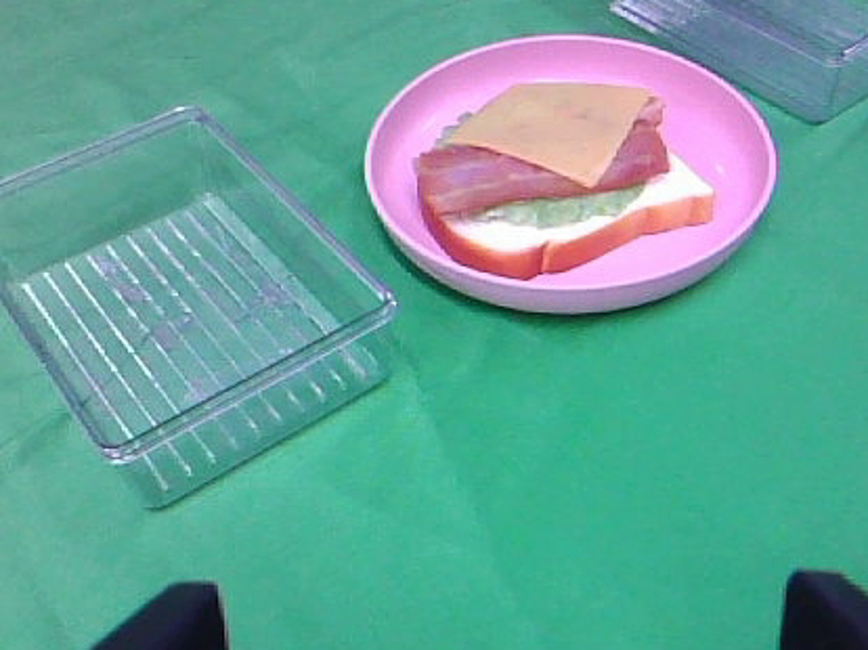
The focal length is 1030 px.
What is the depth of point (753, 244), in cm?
52.8
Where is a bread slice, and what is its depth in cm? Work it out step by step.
Position in the image: (674, 202)
Endpoints: (442, 247), (714, 194)
Size in pixels = √((714 - 442)² + (247 - 194)²) = 277 px
Real size ≈ 14.0 cm
Depth = focal length × real size / size in pixels = 1030 × 14.0 / 277 = 52.1 cm
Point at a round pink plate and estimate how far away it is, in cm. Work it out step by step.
Position in the image: (715, 128)
Endpoints: (365, 174), (774, 174)
Size in pixels = 774 - 365 = 409 px
Real size ≈ 20.8 cm
Depth = focal length × real size / size in pixels = 1030 × 20.8 / 409 = 52.4 cm
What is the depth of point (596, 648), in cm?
38.7
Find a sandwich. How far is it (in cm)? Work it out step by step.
Position in the image: (552, 177)
Endpoints: (426, 217), (659, 136)
Size in pixels = √((659 - 426)² + (217 - 136)²) = 247 px
Real size ≈ 12.8 cm
Depth = focal length × real size / size in pixels = 1030 × 12.8 / 247 = 53.4 cm
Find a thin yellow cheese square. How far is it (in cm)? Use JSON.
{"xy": [567, 128], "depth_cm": 54.2}
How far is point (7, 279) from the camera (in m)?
0.521
